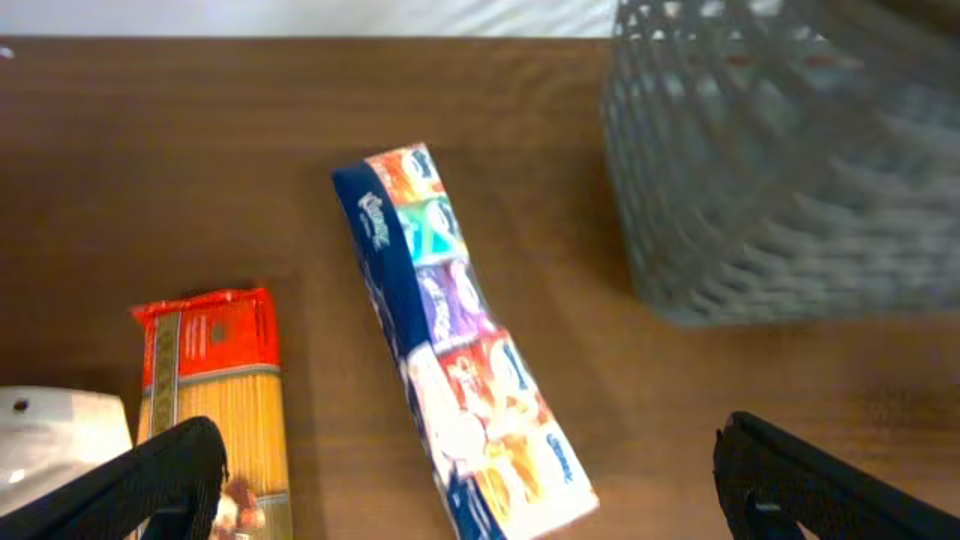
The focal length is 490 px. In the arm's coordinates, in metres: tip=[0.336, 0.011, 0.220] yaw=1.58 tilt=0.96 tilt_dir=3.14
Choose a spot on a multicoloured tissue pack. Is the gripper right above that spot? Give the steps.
Multicoloured tissue pack: pixel (512, 480)
Going straight down, the gripper lands at: (472, 503)
Offset right in the image ≈ 0.020 m
Offset up in the image ≈ 0.010 m
Image right, in the arm's axes = (cos(yaw), sin(yaw)) = (cos(1.58), sin(1.58)) = (-0.009, 1.000)
Image up, in the arm's axes = (-sin(yaw), cos(yaw)) = (-1.000, -0.009)
Move = offset right × image right + offset up × image up = 0.020 × (-0.009, 1.000) + 0.010 × (-1.000, -0.009) = (-0.010, 0.020) m
Target = tip + move = (0.336, 0.011) + (-0.010, 0.020) = (0.326, 0.031) m
Distance to move = √((-0.010)² + 0.020²) = 0.022 m
Lined up (within 0.02 m)? 0.022 ≥ 0.02, so no
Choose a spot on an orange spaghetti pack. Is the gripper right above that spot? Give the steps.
Orange spaghetti pack: pixel (212, 351)
Going straight down, the gripper lands at: (472, 503)
Offset right in the image ≈ -0.165 m
Offset up in the image ≈ 0.086 m
Image right, in the arm's axes = (cos(yaw), sin(yaw)) = (cos(1.58), sin(1.58)) = (-0.009, 1.000)
Image up, in the arm's axes = (-sin(yaw), cos(yaw)) = (-1.000, -0.009)
Move = offset right × image right + offset up × image up = -0.165 × (-0.009, 1.000) + 0.086 × (-1.000, -0.009) = (-0.085, -0.166) m
Target = tip + move = (0.336, 0.011) + (-0.085, -0.166) = (0.251, -0.155) m
Distance to move = √((-0.085)² + (-0.166)²) = 0.186 m
Lined up (within 0.02 m)? 0.186 ≥ 0.02, so no
